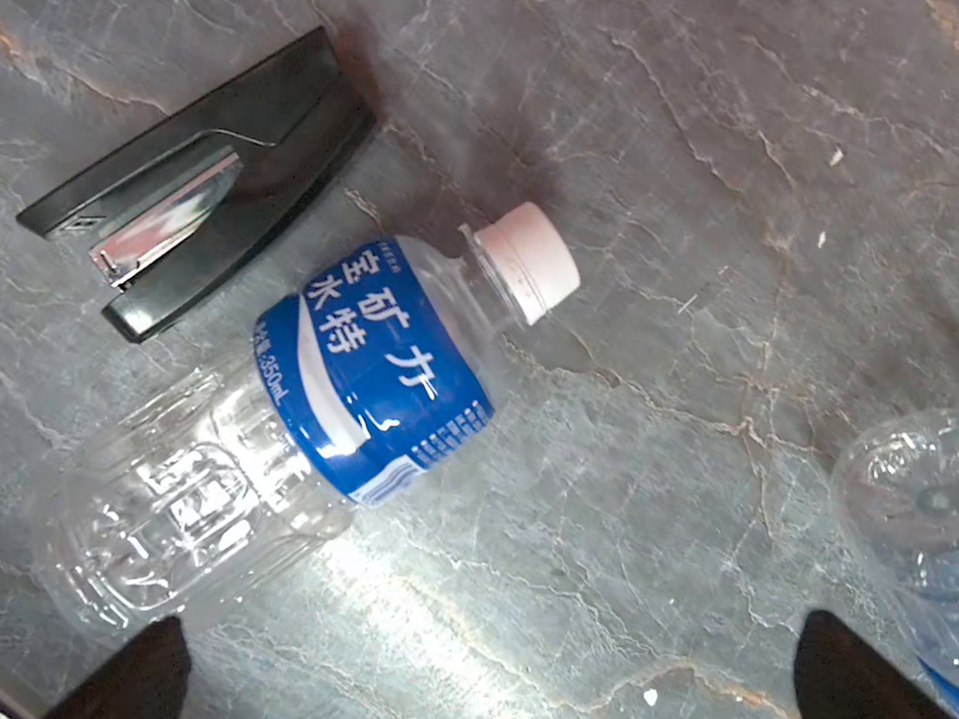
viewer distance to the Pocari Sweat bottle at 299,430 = 15.5 cm
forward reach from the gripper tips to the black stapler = 11.3 cm
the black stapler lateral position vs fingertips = 8.5 cm left
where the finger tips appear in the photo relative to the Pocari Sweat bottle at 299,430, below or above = Below
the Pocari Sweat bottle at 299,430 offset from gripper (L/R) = 4.8 cm left
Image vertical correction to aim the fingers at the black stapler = Up
